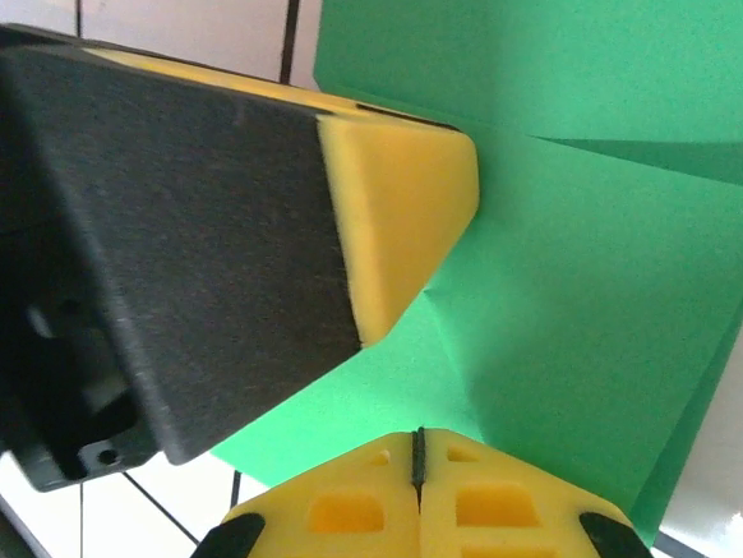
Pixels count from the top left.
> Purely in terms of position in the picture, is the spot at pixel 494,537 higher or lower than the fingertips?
lower
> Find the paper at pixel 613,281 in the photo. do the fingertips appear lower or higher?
lower
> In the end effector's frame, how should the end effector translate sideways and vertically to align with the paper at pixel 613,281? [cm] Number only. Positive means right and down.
3.5, -3.1
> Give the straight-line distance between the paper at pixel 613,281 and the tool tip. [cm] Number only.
4.8
